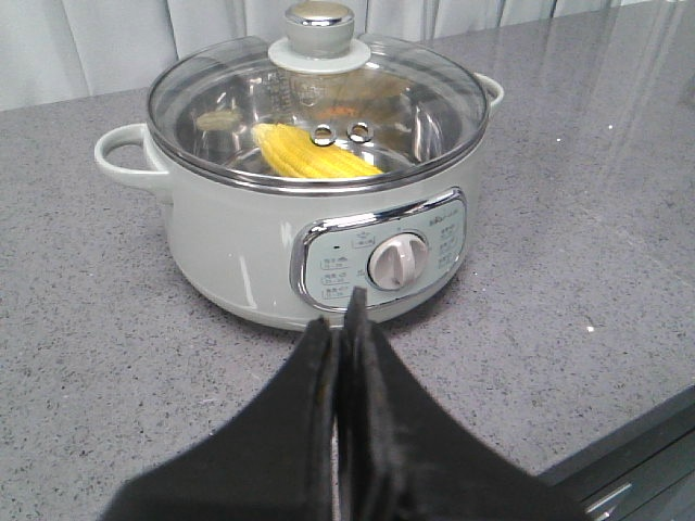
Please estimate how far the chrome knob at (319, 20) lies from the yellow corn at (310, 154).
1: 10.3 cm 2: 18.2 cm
1
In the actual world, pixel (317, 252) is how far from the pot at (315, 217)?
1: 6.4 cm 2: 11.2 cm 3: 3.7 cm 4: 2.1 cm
4
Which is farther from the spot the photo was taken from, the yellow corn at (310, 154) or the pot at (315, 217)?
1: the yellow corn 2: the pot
1
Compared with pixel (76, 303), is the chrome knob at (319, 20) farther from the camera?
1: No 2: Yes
1
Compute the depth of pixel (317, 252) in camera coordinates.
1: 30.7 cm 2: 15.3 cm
1
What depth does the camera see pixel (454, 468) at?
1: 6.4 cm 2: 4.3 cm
1
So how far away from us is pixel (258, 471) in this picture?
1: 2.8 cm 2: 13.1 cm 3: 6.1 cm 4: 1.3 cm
3
